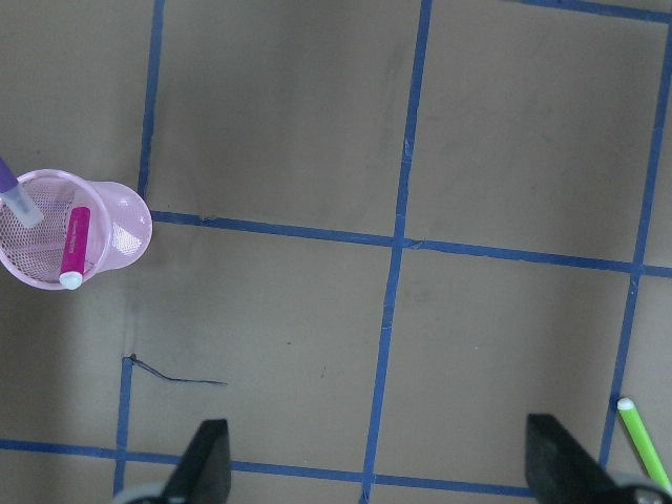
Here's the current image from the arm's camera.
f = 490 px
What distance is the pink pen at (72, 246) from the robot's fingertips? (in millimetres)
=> Approx. 313 millimetres
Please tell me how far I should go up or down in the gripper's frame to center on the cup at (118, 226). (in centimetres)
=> Up by 5.3 centimetres
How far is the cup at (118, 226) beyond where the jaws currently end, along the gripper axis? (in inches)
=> Approx. 9.0 inches
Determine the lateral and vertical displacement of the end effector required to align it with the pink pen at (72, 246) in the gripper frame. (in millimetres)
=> Left by 217 millimetres, up by 38 millimetres
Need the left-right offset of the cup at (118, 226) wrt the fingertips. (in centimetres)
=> Left by 18.5 centimetres
